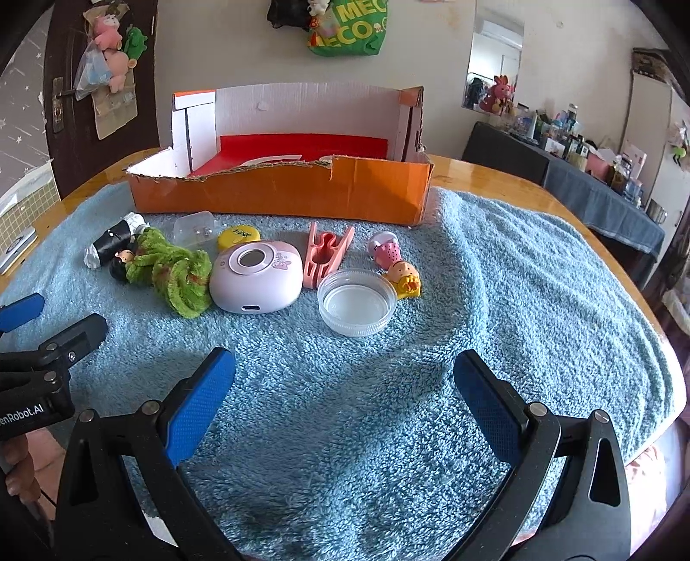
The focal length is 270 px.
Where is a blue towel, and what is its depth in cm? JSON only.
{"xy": [339, 449], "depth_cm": 9.1}
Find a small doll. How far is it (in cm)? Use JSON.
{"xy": [401, 273], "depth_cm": 15.2}
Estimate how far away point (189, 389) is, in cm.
7.4
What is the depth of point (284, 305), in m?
0.144
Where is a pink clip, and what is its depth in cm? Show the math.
Location: (324, 256)
Opposite edges: (306, 253), (342, 259)
Apparent span = sqrt((342 - 306)**2 + (259 - 253)**2) = 36 px
Actual span ~ 2.3 cm
Depth = focal length * actual span / apparent span = 270 * 2.3 / 36 = 17.2 cm
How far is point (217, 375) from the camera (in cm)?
9.3
